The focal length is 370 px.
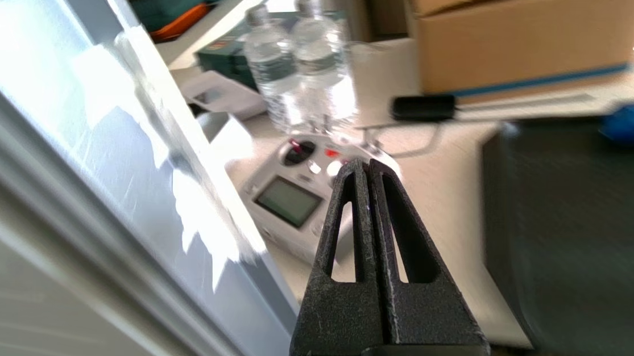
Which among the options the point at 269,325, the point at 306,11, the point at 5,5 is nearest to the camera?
the point at 5,5

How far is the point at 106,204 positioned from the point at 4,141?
4.3 centimetres

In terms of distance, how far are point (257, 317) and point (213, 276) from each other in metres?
0.065

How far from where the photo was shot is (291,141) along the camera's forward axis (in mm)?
488

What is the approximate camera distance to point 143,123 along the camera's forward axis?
18.3 cm

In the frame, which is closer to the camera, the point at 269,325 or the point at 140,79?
the point at 140,79

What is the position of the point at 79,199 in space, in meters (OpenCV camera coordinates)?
(-0.102, 0.009, 0.162)

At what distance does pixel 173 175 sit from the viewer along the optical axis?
0.203m

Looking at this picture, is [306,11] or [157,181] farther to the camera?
[306,11]

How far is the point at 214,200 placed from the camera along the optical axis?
225mm

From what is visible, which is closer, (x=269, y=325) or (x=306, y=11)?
(x=269, y=325)

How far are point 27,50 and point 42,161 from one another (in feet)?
0.135

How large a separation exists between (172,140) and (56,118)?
0.056 m

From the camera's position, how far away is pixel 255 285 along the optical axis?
0.273 metres

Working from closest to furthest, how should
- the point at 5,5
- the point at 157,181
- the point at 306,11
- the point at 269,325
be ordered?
the point at 5,5, the point at 157,181, the point at 269,325, the point at 306,11

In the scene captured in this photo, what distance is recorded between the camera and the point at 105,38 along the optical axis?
6.34 inches

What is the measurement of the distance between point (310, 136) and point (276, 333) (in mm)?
259

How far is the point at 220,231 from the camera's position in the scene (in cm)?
23.9

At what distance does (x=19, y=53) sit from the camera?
5.36 inches

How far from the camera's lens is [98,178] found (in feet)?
0.539

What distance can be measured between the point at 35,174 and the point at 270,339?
0.210m

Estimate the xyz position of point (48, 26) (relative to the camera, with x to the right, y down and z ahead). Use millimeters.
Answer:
(-102, -57, 144)

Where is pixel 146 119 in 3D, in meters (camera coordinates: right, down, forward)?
(-0.083, -0.029, 0.184)
